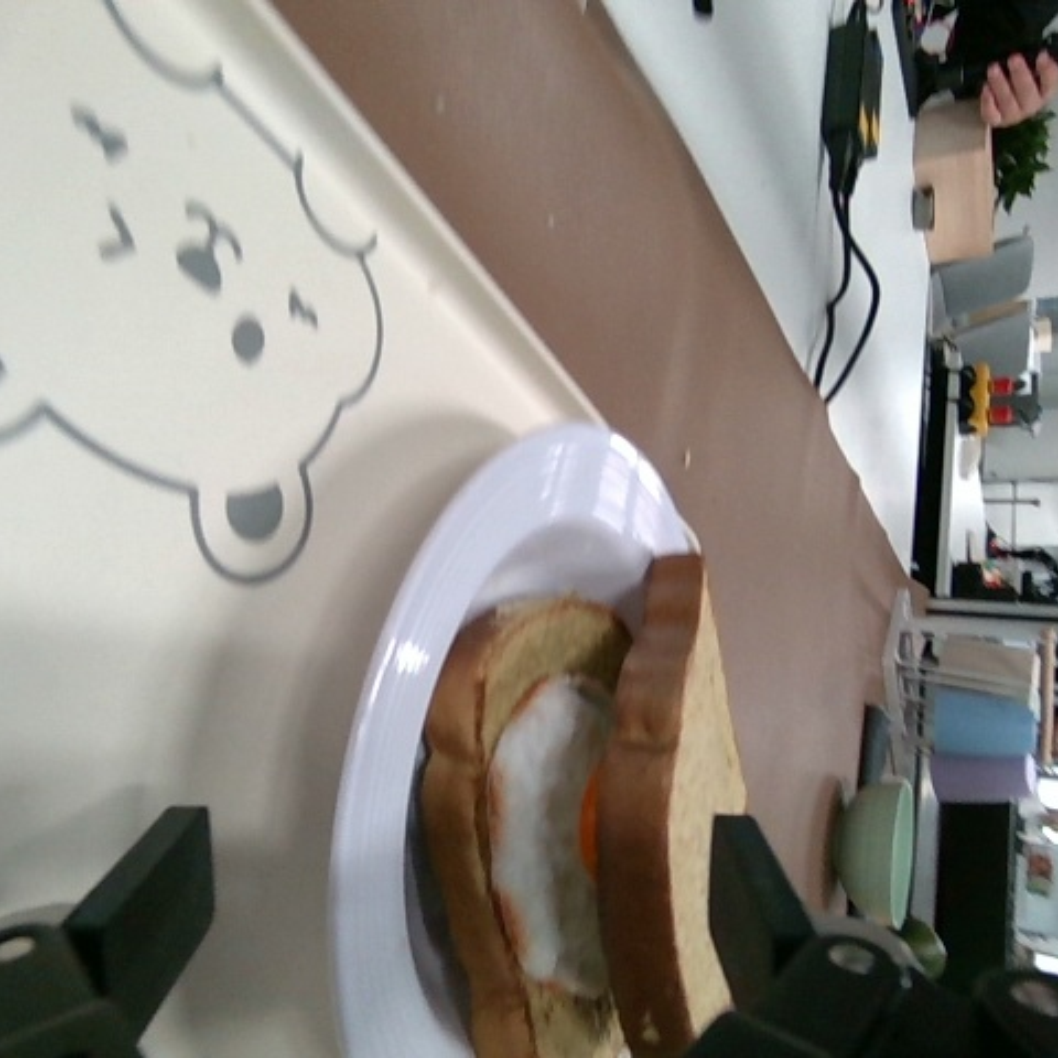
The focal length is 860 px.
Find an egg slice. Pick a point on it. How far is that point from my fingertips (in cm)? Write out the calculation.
Where the fingertips would meet: at (464, 861), depth ≈ 16.4 cm
Egg slice: at (547, 754), depth ≈ 25.2 cm
Forward = object depth − fingertip depth = 25.2 − 16.4 = 8.8 cm
Right of the fingertips ≈ 1.9 cm
Down from the fingertips ≈ 0.1 cm
Total distance = √(forward² + right² + down²) = √(8.8² + 1.9² + 0.1²) = 9.0 cm
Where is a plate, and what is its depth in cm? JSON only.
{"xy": [567, 512], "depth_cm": 26.0}
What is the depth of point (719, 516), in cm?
48.4
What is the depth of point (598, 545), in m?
0.28
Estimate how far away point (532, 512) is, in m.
0.24
